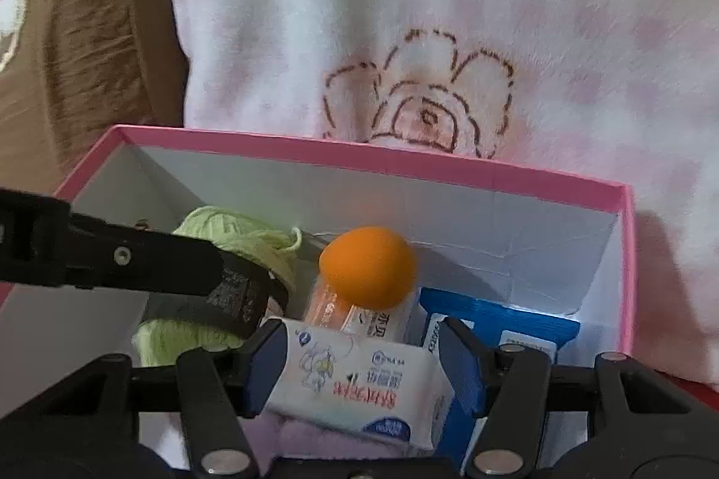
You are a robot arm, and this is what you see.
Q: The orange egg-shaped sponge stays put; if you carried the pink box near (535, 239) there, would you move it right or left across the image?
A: left
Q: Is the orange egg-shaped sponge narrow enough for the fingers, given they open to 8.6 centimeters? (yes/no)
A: yes
